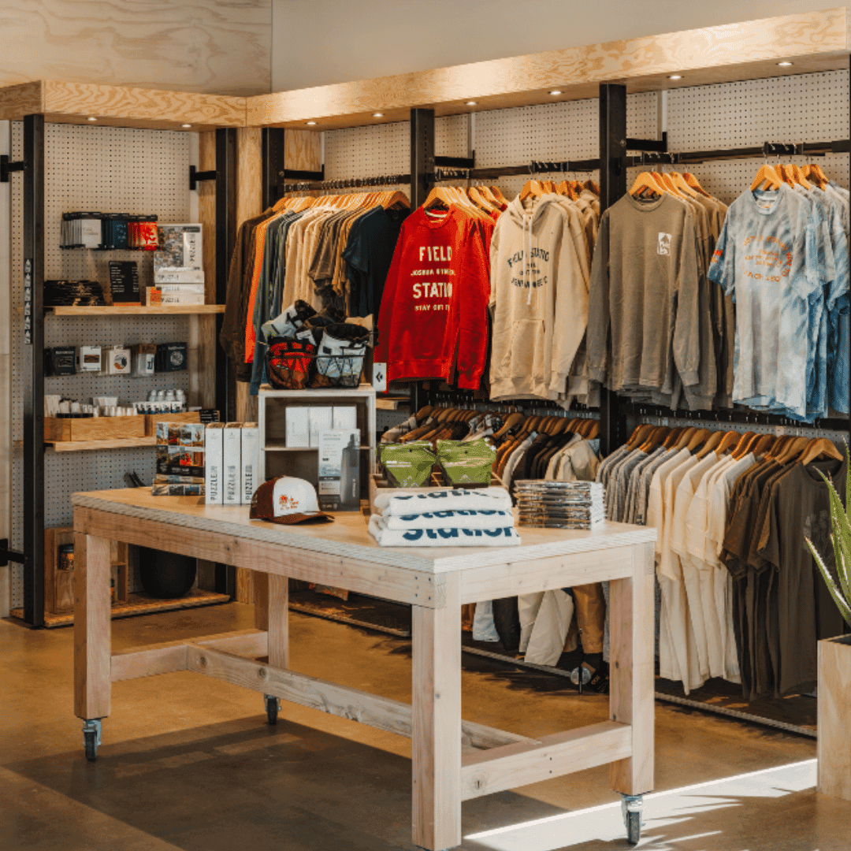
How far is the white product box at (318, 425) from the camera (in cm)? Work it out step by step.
Endpoints: (316, 406), (316, 446)
Actual size ≈ 14.1 cm
Apparent size = 446 − 406 = 40 px
Focal length ≈ 1280 px
Distance = focal length × actual size / apparent size = 1280 × 14.1 / 40 = 451.2 cm
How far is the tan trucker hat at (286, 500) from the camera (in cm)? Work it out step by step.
Endpoints: (249, 517), (332, 517)
Actual size ≈ 26.3 cm
Apparent size = 332 − 249 = 83 px
Distance = focal length × actual size / apparent size = 1280 × 26.3 / 83 = 405.6 cm
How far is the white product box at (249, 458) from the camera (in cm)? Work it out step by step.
Endpoints: (250, 422), (249, 503)
Actual size ≈ 28.7 cm
Apparent size = √((250 − 249)² + (503 − 422)²) = 81 px
Distance = focal length × actual size / apparent size = 1280 × 28.7 / 81 = 453.5 cm
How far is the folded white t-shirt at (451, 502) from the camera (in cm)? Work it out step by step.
Endpoints: (374, 503), (510, 498)
Actual size ≈ 39.1 cm
Apparent size = √((510 − 374)² + (503 − 498)²) = 136 px
Distance = focal length × actual size / apparent size = 1280 × 39.1 / 136 = 368.0 cm
